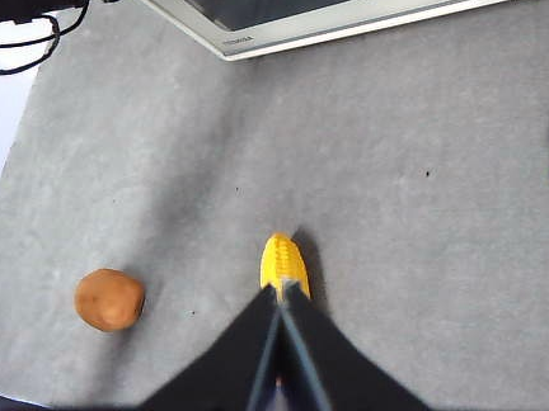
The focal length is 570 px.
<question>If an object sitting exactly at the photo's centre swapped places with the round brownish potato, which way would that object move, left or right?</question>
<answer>left</answer>
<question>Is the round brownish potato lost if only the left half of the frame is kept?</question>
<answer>no</answer>
